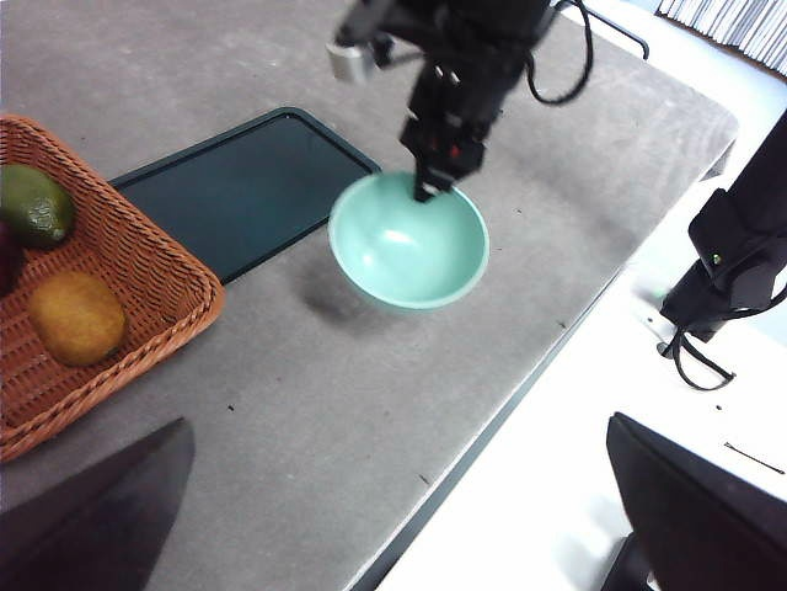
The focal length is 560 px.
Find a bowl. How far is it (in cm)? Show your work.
Location: (408, 240)
Edges: (329, 214), (485, 268)
Size in pixels = √((485 − 329)² + (268 − 214)²) = 165 px
Physical size ≈ 13.5 cm
Depth = focal length × physical size / size in pixels = 560 × 13.5 / 165 = 45.8 cm
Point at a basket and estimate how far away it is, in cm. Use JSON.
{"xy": [161, 264], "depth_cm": 43.7}
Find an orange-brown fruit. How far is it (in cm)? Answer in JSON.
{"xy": [78, 315], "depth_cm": 39.4}
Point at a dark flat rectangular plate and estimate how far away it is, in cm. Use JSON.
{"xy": [247, 185], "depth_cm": 57.9}
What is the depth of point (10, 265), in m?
0.42
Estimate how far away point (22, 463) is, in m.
0.38
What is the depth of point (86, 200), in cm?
46.3
